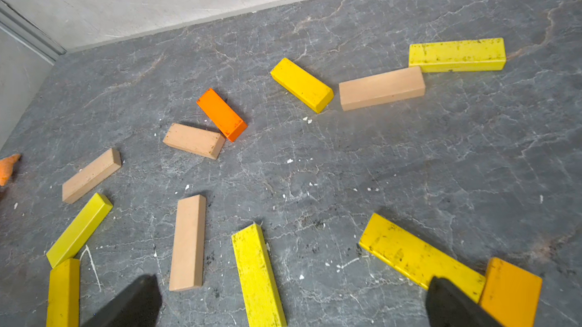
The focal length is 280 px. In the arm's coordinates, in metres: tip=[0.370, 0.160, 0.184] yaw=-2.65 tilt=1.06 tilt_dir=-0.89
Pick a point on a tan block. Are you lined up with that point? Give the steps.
Tan block: at (185, 138)
Where the gripper would land if lowered vertically: (362, 308)
Error right in the picture ≈ -0.209 m
Error up in the picture ≈ 0.182 m
Picture right, in the arm's axes = (cos(yaw), sin(yaw)) = (cos(-2.65), sin(-2.65)) = (-0.882, -0.472)
Picture up, in the arm's axes = (-sin(yaw), cos(yaw)) = (0.472, -0.882)
Move = error right × picture right + error up × picture up = -0.209 × (-0.882, -0.472) + 0.182 × (0.472, -0.882) = (0.270, -0.062) m
Target = tip + move = (0.370, 0.160) + (0.270, -0.062) = (0.640, 0.098) m
Length of the move = √(0.270² + (-0.062)²) = 0.277 m
Lined up (within 0.02 m)? 0.277 ≥ 0.02, so no
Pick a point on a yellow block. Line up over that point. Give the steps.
Yellow block: at (257, 279)
Where the gripper would land if lowered vertically: (362, 308)
Error right in the picture ≈ -0.092 m
Error up in the picture ≈ 0.022 m
Picture right, in the arm's axes = (cos(yaw), sin(yaw)) = (cos(-2.65), sin(-2.65)) = (-0.882, -0.472)
Picture up, in the arm's axes = (-sin(yaw), cos(yaw)) = (0.472, -0.882)
Move = error right × picture right + error up × picture up = -0.092 × (-0.882, -0.472) + 0.022 × (0.472, -0.882) = (0.092, 0.024) m
Target = tip + move = (0.370, 0.160) + (0.092, 0.024) = (0.462, 0.184) m
Length of the move = √(0.092² + 0.024²) = 0.095 m
Lined up before the move (within 0.02 m)? 0.095 ≥ 0.02, so no
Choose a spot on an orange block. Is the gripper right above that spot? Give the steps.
Orange block: at (213, 105)
Where the gripper would land if lowered vertically: (362, 308)
Error right in the picture ≈ -0.174 m
Error up in the picture ≈ 0.224 m
Picture right, in the arm's axes = (cos(yaw), sin(yaw)) = (cos(-2.65), sin(-2.65)) = (-0.882, -0.472)
Picture up, in the arm's axes = (-sin(yaw), cos(yaw)) = (0.472, -0.882)
Move = error right × picture right + error up × picture up = -0.174 × (-0.882, -0.472) + 0.224 × (0.472, -0.882) = (0.259, -0.115) m
Target = tip + move = (0.370, 0.160) + (0.259, -0.115) = (0.629, 0.045) m
Length of the move = √(0.259² + (-0.115)²) = 0.283 m
Lined up (within 0.02 m)? 0.283 ≥ 0.02, so no
